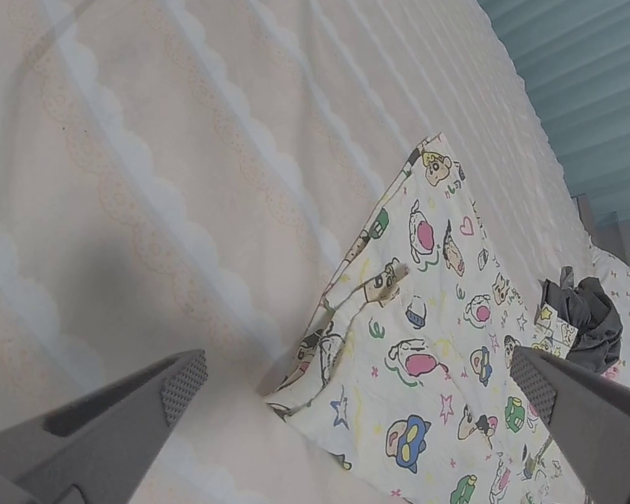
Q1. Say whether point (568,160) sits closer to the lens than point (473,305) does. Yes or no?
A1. no

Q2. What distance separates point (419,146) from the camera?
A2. Estimated at 322 millimeters.

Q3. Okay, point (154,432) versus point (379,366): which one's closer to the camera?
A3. That's point (154,432).

